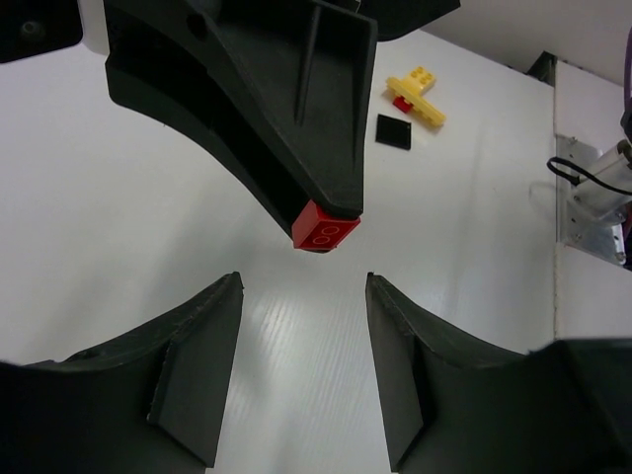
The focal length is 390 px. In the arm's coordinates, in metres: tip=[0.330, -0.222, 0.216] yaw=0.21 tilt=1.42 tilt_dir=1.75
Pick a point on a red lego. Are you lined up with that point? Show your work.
Red lego: pixel (317, 231)
Spot straight below the gripper: (272, 387)
Gap right in the picture ≈ 0.002 m
Gap up in the picture ≈ 0.010 m
Picture right, in the arm's axes = (cos(yaw), sin(yaw)) = (cos(0.21), sin(0.21)) = (0.978, 0.208)
Picture up, in the arm's axes = (-sin(yaw), cos(yaw)) = (-0.208, 0.978)
Move = gap right × picture right + gap up × picture up = 0.002 × (0.978, 0.208) + 0.010 × (-0.208, 0.978) = (0.000, 0.010) m
Target = tip + move = (0.330, -0.222) + (0.000, 0.010) = (0.330, -0.212) m
Distance to move = √(0.000² + 0.010²) = 0.010 m
Lined up (within 0.02 m)? 0.010 < 0.02, so yes
